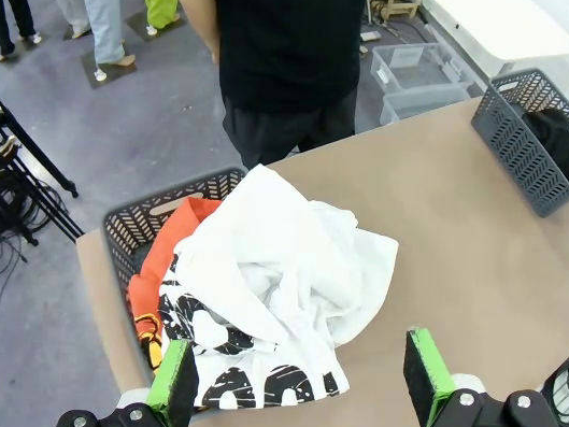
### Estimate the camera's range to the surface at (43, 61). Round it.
80 in

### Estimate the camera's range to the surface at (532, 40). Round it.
41 in

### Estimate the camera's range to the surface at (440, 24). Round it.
92 in

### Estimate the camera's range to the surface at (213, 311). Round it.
15 in

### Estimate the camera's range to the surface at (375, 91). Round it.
79 in

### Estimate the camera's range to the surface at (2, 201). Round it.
49 in

